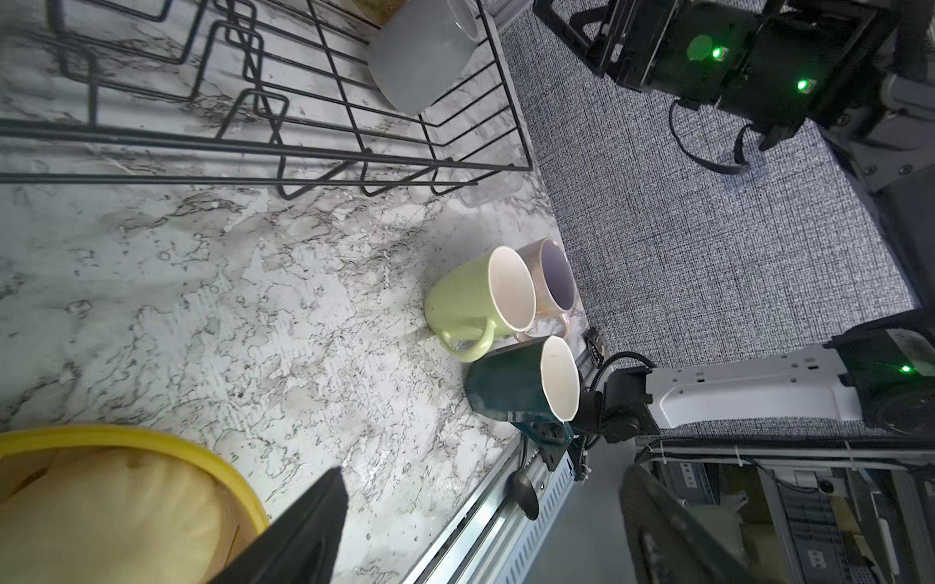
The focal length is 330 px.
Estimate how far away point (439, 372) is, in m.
0.363
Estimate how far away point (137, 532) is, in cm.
12.7
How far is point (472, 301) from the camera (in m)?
0.308
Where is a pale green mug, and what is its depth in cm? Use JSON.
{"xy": [482, 301], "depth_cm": 30.0}
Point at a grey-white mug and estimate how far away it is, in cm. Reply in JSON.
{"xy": [420, 51], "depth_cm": 32.5}
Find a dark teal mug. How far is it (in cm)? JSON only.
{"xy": [521, 384], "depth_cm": 32.3}
